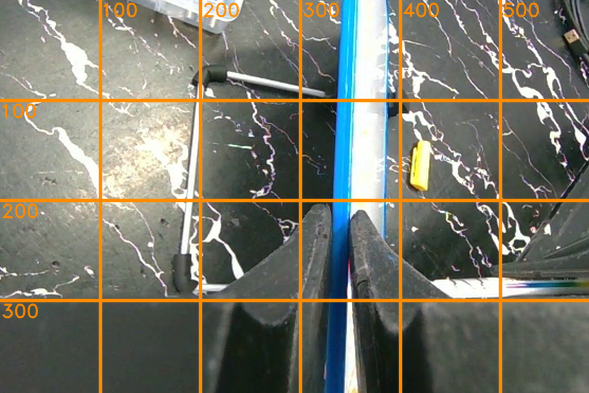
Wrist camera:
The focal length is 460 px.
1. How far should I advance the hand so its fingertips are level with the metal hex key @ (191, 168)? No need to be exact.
Approx. 4 inches
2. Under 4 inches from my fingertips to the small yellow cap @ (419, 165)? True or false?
False
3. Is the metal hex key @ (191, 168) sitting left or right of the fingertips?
Left
